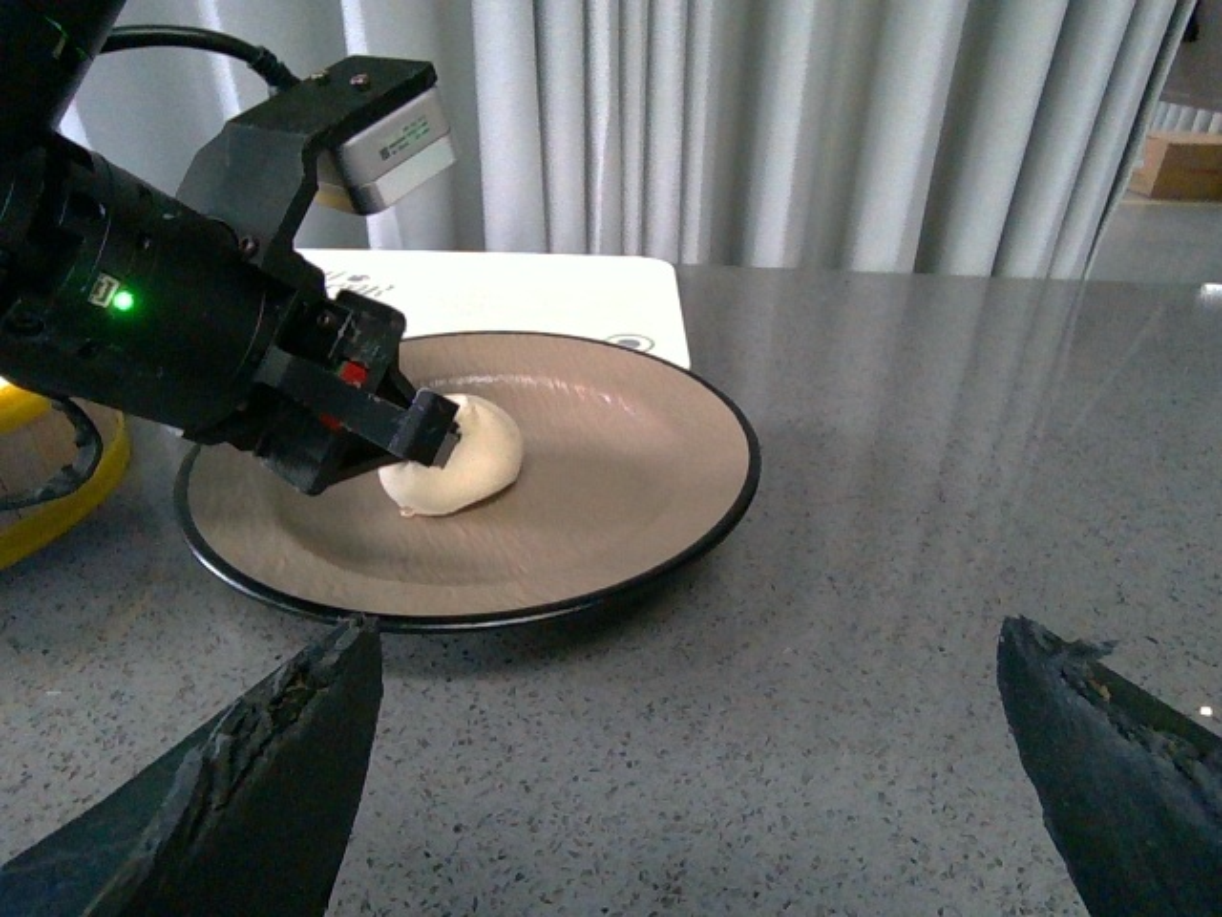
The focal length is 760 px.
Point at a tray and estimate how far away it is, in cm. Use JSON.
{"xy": [518, 287], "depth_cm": 61.0}
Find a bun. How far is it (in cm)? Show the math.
Location: (461, 457)
Edges: (412, 516), (505, 409)
Size in the image = sqrt((505 - 412)^2 + (516 - 409)^2) = 142 px
True size ≈ 5.6 cm
Distance = focal length * true size / size in the image = 760 * 5.6 / 142 = 30.0 cm
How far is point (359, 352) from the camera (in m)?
0.24
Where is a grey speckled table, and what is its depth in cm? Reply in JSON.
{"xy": [917, 480], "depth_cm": 37.8}
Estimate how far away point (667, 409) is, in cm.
34.8
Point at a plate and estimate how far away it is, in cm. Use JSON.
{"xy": [631, 480], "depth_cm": 32.2}
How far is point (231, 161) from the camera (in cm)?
22.8
